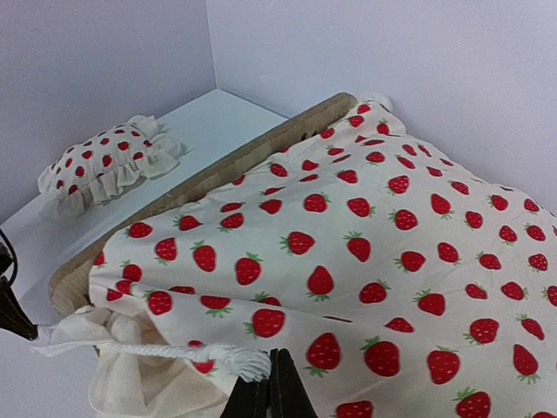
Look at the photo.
Prompt: Point to the pillow, then give the depth in centimeters. Don't guess: give "N/A" if it isn't shown.
Response: column 104, row 161, 41.8cm

Prompt: depth of point column 180, row 15
Use a full sentence.
Response: In camera coordinates, point column 180, row 15 has a depth of 51.0cm.

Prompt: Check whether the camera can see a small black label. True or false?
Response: False.

Prompt: Compute the depth of the blanket at pixel column 392, row 226 in camera coordinates. Use a full sentence. Don't guess: give "N/A" if it isn't shown.
Response: In camera coordinates, the blanket at pixel column 392, row 226 has a depth of 19.9cm.

